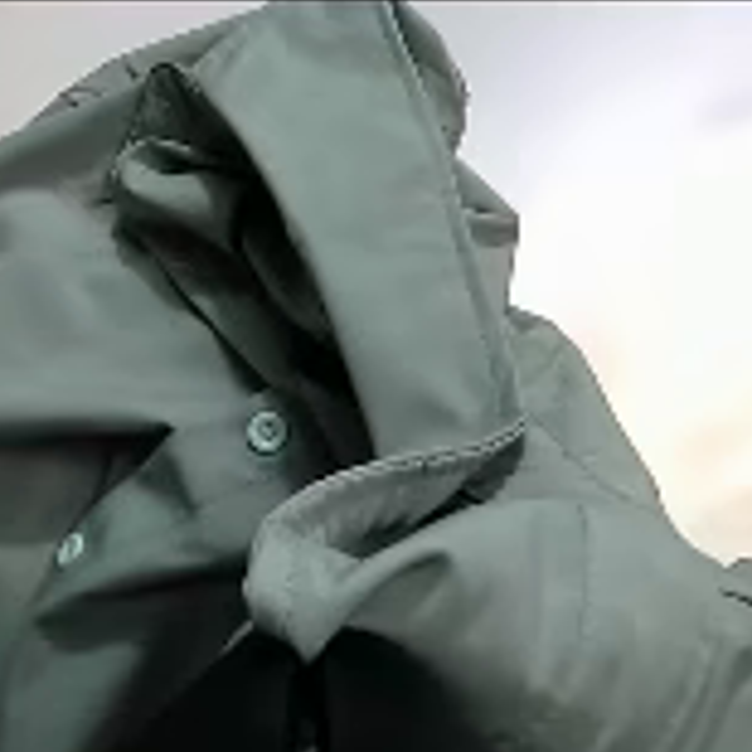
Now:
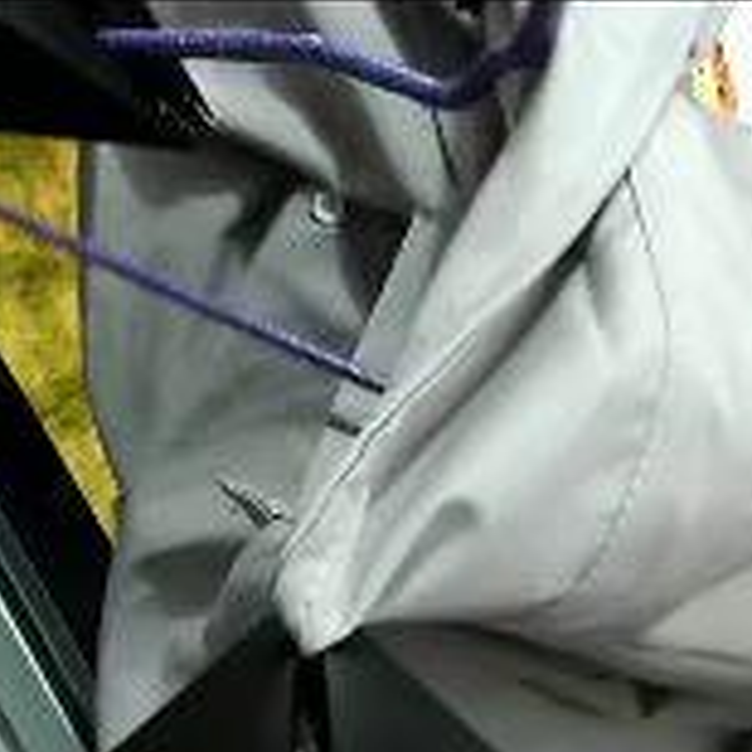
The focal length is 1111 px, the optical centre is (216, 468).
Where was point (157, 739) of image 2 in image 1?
on the gripper
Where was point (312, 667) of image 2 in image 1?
on the gripper
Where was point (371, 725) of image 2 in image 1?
on the gripper
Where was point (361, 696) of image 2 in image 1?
on the gripper
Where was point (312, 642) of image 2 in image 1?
moved
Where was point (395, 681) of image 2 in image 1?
on the gripper
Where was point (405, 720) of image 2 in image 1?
on the gripper
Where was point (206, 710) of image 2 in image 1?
on the gripper
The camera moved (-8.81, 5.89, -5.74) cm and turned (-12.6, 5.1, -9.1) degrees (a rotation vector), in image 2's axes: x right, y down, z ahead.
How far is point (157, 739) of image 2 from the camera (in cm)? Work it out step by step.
In image 1: it moves with the camera, so can't triangulate
Estimated depth ≈ 11.8 cm
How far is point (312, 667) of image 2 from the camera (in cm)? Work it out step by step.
In image 1: it moves with the camera, so can't triangulate
Estimated depth ≈ 14.5 cm
